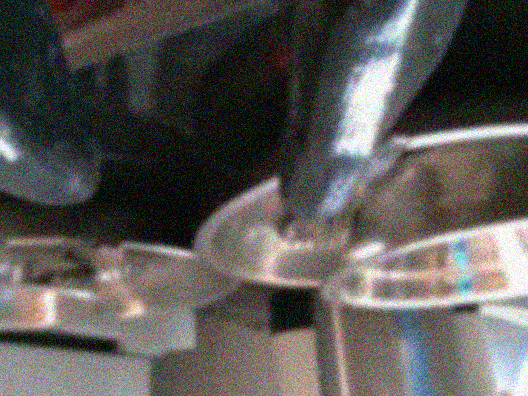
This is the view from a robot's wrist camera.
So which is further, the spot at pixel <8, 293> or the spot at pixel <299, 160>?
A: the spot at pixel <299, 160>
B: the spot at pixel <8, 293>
B

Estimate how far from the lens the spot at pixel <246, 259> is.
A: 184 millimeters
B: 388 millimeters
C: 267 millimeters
C

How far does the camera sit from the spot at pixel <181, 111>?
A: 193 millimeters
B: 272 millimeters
A

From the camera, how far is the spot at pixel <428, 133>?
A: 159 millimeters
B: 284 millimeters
A

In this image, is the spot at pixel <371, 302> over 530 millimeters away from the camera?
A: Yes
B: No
B

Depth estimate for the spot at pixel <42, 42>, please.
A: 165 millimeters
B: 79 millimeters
B

